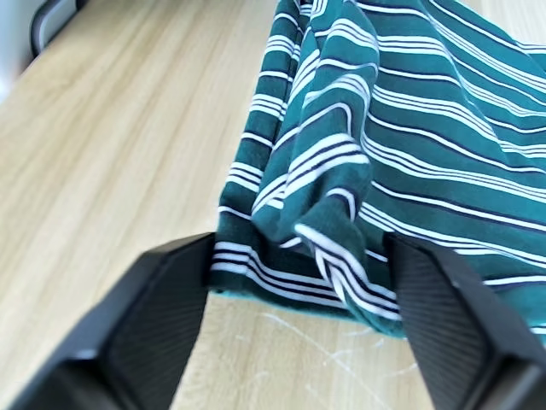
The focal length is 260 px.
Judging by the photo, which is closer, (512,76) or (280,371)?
(280,371)

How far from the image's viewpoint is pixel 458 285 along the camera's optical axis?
0.061 metres

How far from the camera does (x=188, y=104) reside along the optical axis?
143mm

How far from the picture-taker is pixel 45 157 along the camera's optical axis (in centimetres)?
12.0

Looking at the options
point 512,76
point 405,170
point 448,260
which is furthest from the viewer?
point 512,76

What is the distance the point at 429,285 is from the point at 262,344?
64 millimetres

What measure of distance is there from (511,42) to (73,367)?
0.327 meters

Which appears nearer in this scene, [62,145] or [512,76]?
[62,145]

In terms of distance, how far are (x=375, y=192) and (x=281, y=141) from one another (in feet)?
0.167

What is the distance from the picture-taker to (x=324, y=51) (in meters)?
0.138

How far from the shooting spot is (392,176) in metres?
0.130

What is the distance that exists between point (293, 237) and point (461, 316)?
5.2cm

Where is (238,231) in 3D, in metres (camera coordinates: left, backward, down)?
(0.015, -0.098, 0.004)

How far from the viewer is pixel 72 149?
12.4 centimetres

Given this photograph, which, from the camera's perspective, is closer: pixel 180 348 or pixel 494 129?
pixel 180 348

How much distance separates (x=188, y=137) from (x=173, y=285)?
0.297 feet

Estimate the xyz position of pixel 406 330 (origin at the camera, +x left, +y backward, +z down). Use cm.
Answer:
(-4.0, -8.1, 3.4)

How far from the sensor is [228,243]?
0.095 meters

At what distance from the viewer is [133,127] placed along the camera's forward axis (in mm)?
133

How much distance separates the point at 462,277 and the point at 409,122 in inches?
4.21

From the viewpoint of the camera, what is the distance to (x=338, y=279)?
8.4 centimetres

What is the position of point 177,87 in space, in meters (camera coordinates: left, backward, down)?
(0.058, -0.146, -0.075)

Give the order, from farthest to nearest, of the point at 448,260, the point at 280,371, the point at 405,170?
the point at 405,170 → the point at 280,371 → the point at 448,260
